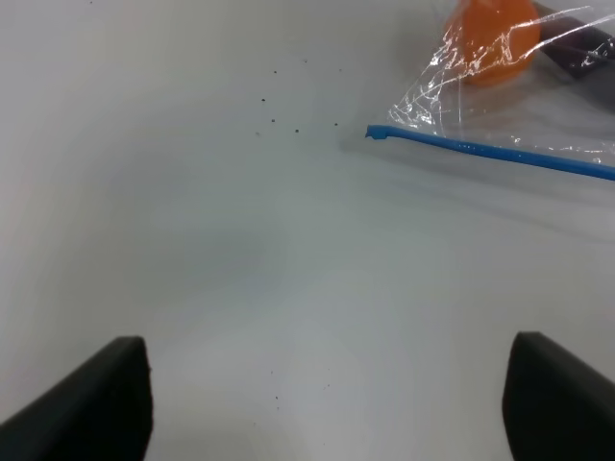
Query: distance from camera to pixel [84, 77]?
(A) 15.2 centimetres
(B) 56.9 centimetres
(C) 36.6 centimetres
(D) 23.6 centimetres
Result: (B) 56.9 centimetres
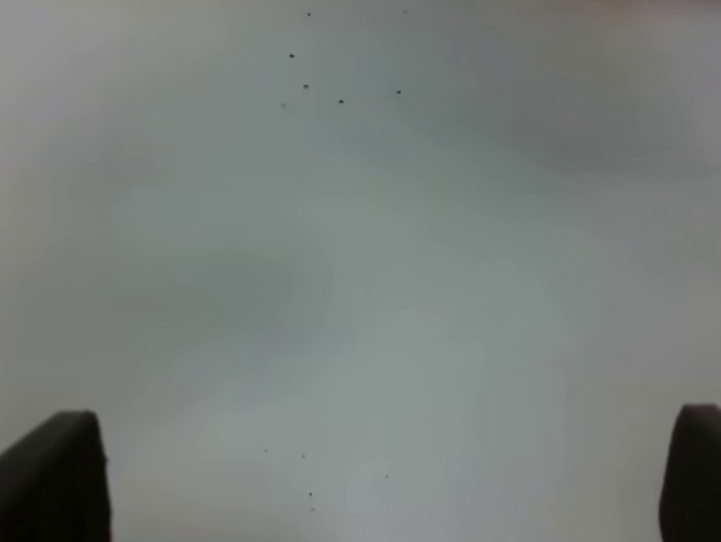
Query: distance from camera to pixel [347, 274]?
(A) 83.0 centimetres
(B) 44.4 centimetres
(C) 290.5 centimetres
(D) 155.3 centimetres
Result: (B) 44.4 centimetres
